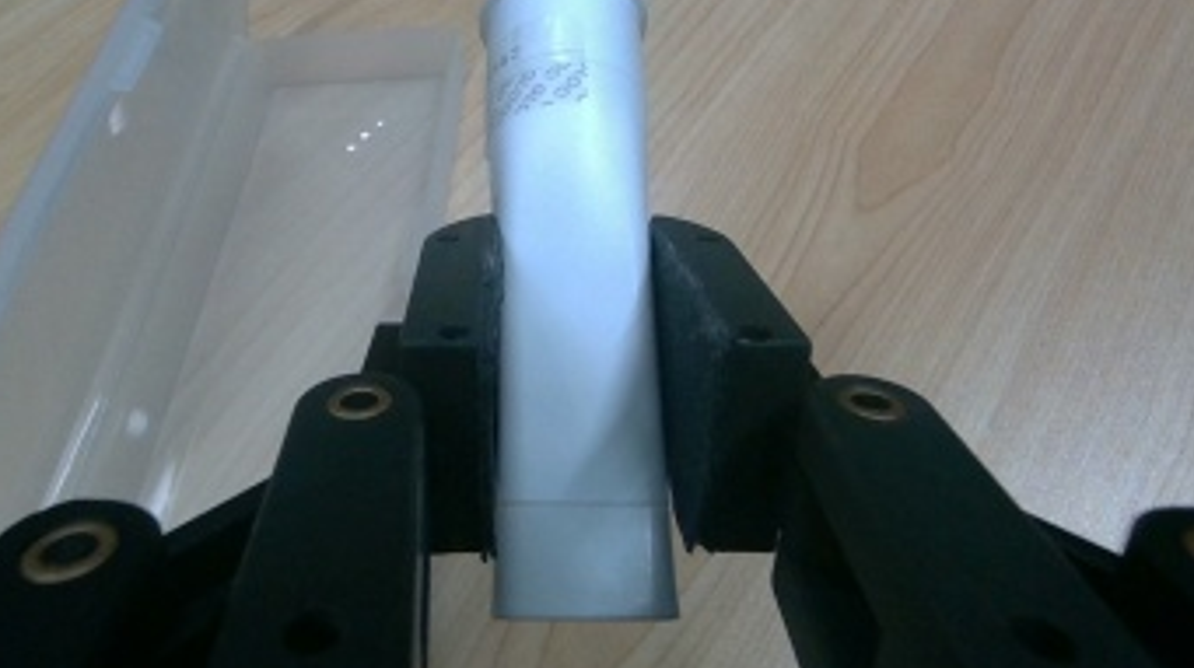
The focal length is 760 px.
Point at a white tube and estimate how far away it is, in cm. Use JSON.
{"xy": [565, 274], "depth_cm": 8.8}
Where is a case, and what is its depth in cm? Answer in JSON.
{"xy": [285, 190], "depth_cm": 23.8}
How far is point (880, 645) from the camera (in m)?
0.055
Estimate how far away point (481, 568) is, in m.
0.168
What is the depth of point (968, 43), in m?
0.233
